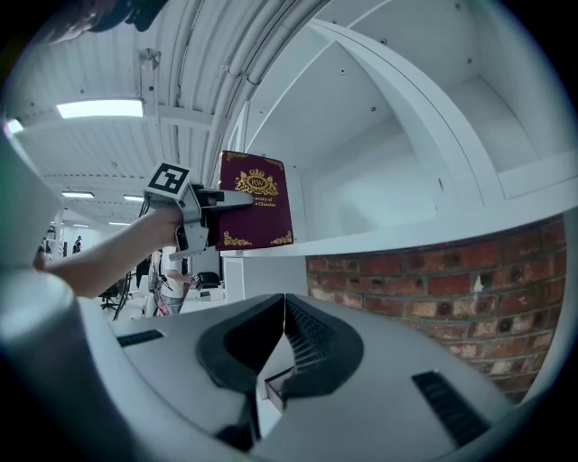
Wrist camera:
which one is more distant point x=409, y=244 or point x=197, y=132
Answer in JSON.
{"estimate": "point x=197, y=132"}
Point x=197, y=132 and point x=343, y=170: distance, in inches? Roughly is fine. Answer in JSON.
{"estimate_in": 87}
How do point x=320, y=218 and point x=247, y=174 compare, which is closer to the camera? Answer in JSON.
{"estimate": "point x=247, y=174"}
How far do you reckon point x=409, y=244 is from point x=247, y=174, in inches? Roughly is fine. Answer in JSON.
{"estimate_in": 12}
